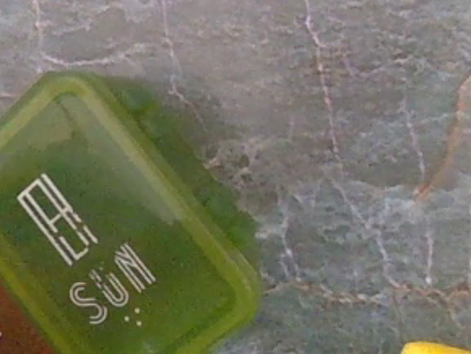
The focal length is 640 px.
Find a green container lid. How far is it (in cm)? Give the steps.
Position in the image: (93, 211)
Opposite edges: (10, 109), (207, 353)
Size in pixels = √((207 - 10)² + (353 - 109)²) = 314 px
Real size ≈ 4.1 cm
Depth = focal length × real size / size in pixels = 640 × 4.1 / 314 = 8.4 cm
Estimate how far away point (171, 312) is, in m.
0.081
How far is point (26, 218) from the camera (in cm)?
8.5
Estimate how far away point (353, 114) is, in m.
0.096
